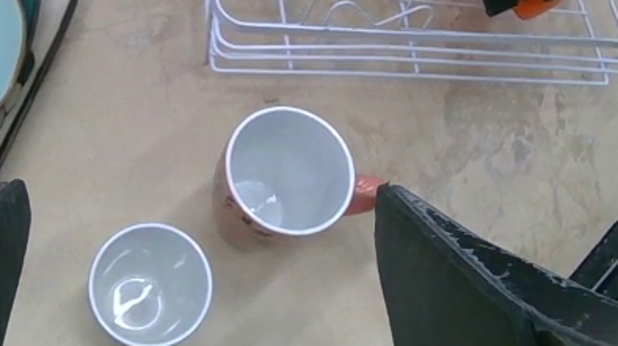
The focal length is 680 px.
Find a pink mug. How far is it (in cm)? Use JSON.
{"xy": [290, 187], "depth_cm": 48.4}
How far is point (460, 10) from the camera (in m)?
0.631
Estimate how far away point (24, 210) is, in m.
0.145
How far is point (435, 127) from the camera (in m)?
0.569
